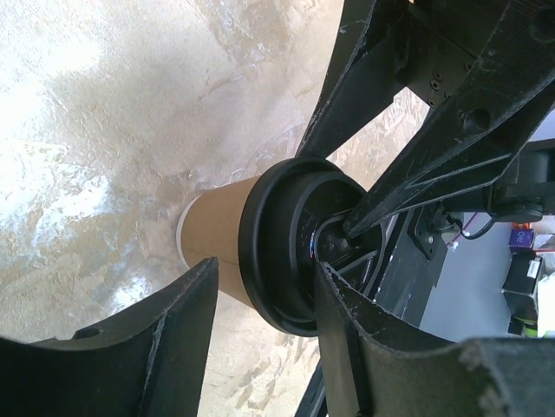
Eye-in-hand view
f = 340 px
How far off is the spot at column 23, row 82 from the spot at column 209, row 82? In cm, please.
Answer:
roughly 10.7 centimeters
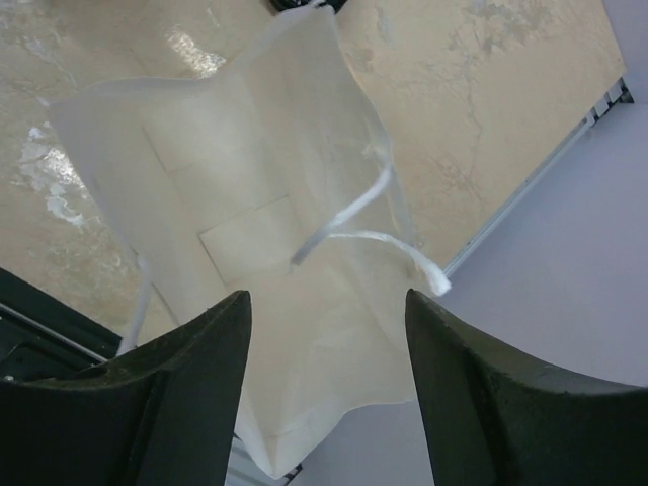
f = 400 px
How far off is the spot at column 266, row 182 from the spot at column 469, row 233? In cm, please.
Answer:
roughly 29.3 centimeters
